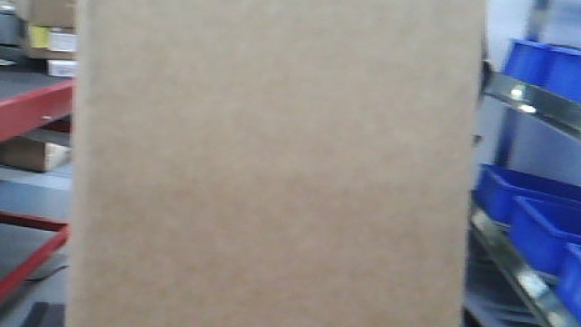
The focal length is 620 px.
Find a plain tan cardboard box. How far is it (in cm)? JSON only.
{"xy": [279, 54], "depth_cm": 7.6}
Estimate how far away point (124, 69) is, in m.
0.076
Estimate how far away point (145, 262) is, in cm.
7.8
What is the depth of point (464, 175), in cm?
7.8
